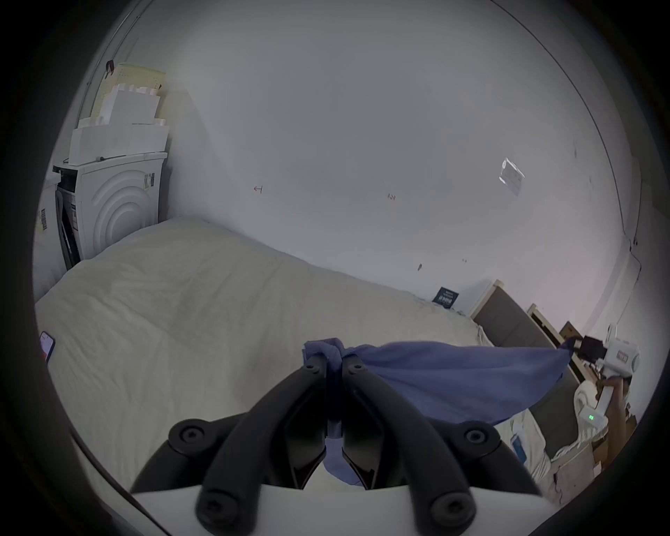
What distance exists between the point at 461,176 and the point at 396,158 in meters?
0.380

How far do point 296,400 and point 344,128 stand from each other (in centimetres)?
100.9

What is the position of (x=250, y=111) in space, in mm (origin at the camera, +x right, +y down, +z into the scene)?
(-428, -788, 724)

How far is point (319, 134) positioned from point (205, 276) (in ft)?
2.583

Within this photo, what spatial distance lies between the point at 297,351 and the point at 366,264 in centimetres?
68.9

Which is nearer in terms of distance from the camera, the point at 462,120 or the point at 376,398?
the point at 376,398

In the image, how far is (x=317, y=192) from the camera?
3.037ft

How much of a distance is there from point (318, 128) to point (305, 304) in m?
0.795

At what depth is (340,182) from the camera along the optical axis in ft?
2.962

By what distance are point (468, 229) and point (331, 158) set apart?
2.849ft

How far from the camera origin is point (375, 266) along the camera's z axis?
3.615 feet

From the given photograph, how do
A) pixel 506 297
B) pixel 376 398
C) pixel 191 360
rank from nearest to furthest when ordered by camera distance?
1. pixel 376 398
2. pixel 191 360
3. pixel 506 297

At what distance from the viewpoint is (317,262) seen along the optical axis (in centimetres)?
109.4

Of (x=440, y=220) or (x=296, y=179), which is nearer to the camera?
(x=296, y=179)

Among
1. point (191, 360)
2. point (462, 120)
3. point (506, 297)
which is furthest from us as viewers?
point (506, 297)

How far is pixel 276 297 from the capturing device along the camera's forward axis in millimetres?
689

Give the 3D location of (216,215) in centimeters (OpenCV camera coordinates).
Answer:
(-67.6, -30.4, 97.3)

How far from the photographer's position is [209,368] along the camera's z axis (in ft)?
1.192

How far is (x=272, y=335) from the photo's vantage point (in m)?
0.535

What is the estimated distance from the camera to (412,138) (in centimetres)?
78.5

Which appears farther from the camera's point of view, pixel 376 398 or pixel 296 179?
pixel 296 179

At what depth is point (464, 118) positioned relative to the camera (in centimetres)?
69.7

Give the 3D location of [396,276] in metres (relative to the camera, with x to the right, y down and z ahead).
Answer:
(0.358, 0.048, 1.129)
